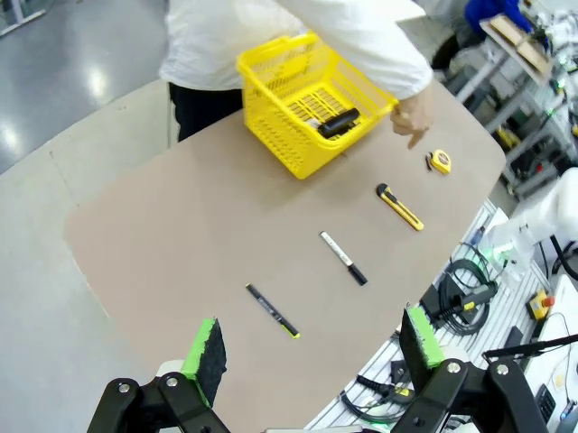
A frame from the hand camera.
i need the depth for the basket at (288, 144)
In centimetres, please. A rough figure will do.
The depth is 61 centimetres.

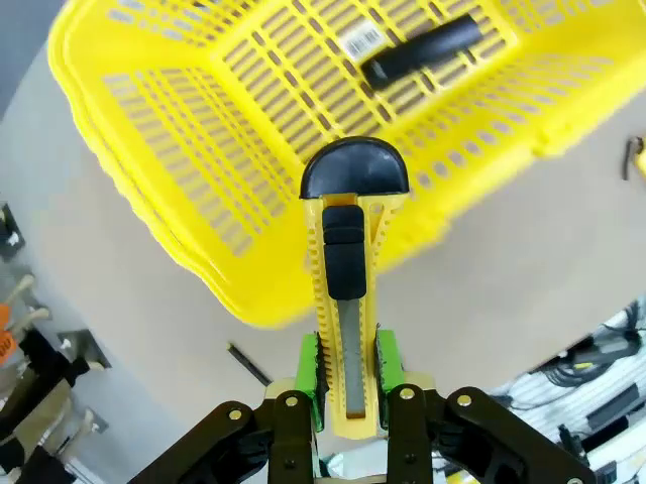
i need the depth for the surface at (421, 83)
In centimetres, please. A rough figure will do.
The depth is 32 centimetres.

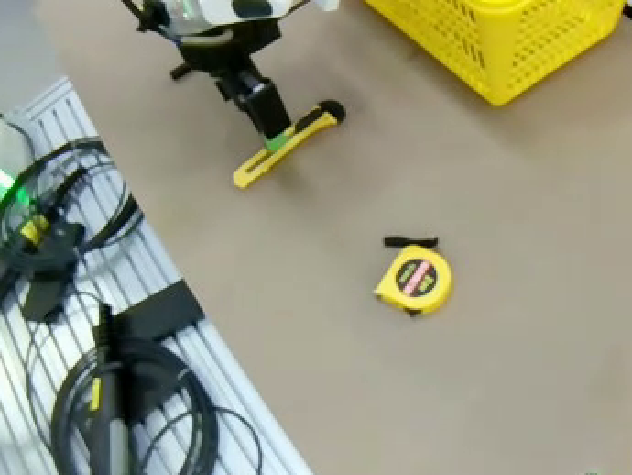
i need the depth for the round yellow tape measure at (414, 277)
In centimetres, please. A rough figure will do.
The depth is 62 centimetres.

